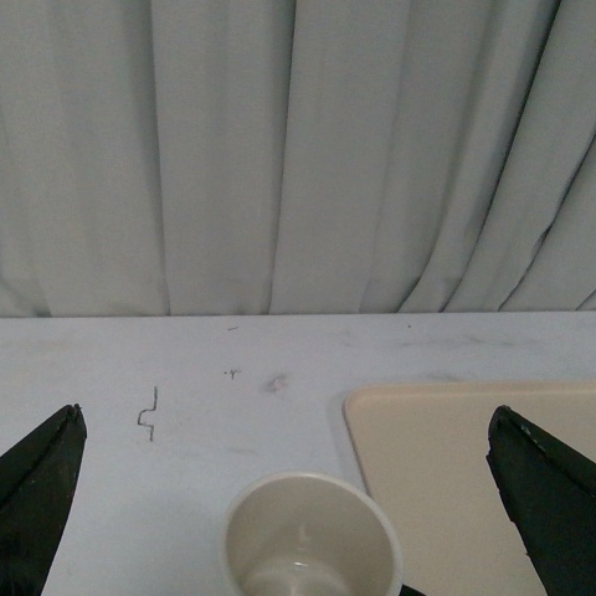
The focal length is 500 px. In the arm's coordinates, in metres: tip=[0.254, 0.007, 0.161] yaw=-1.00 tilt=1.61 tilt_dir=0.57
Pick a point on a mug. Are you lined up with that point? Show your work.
Mug: at (309, 535)
Where the gripper would land if lowered vertically: below the picture
Offset right in the picture ≈ 0.049 m
Offset up in the picture ≈ 0.139 m
Picture right, in the arm's axes = (cos(yaw), sin(yaw)) = (cos(-1.00), sin(-1.00)) = (0.540, -0.841)
Picture up, in the arm's axes = (-sin(yaw), cos(yaw)) = (0.841, 0.540)
Move = offset right · picture right + offset up · picture up = 0.049 · (0.540, -0.841) + 0.139 · (0.841, 0.540) = (0.143, 0.034) m
Goal = tip + move = (0.254, 0.007) + (0.143, 0.034) = (0.397, 0.041) m
Distance to move = √(0.143² + 0.034²) = 0.147 m
Lined up (within 0.02 m)? 0.147 ≥ 0.02, so no
